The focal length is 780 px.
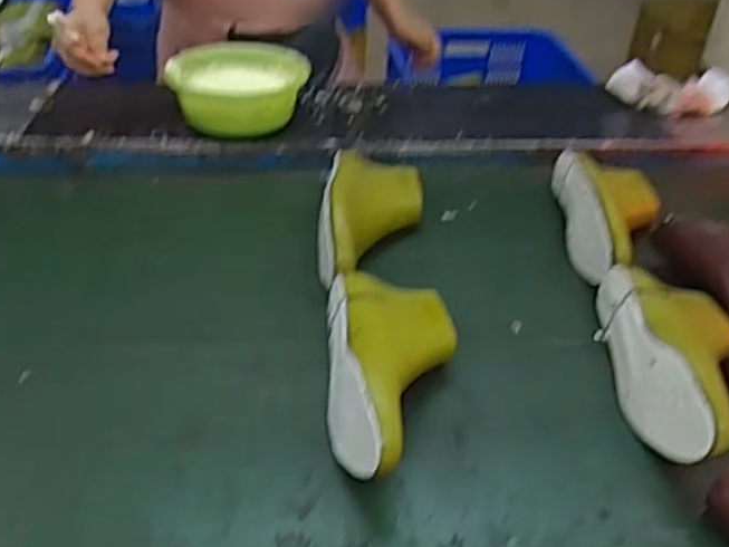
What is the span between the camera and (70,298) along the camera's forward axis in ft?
2.710

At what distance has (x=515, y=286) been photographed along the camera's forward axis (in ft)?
2.918

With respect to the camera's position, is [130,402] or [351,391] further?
[130,402]

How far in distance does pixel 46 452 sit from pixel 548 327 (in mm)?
506

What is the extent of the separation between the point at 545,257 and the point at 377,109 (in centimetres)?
39.4

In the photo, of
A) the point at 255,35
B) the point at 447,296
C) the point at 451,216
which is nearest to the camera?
the point at 447,296

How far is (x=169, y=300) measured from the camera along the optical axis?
836mm

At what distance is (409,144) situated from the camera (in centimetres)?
109.4

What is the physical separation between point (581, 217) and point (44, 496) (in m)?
0.639

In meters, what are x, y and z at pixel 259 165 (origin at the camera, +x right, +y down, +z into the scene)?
(-0.139, -0.143, 1.037)

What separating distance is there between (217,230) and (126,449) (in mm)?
329

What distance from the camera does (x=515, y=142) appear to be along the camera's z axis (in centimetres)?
109.5

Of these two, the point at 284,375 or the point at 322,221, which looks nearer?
the point at 284,375

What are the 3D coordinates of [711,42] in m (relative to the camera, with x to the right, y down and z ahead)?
(0.583, -0.387, 1.339)

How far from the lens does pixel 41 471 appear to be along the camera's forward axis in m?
0.648

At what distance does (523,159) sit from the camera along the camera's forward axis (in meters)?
1.078

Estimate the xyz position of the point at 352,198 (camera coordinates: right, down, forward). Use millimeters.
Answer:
(-14, -83, 865)

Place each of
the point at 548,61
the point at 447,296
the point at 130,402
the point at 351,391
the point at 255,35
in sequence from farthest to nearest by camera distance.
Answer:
the point at 548,61, the point at 255,35, the point at 447,296, the point at 130,402, the point at 351,391

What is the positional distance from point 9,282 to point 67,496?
313 millimetres

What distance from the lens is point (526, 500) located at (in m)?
0.647

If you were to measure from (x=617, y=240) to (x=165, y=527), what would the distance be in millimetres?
550

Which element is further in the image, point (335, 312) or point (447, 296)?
point (447, 296)

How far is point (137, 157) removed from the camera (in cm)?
104.8
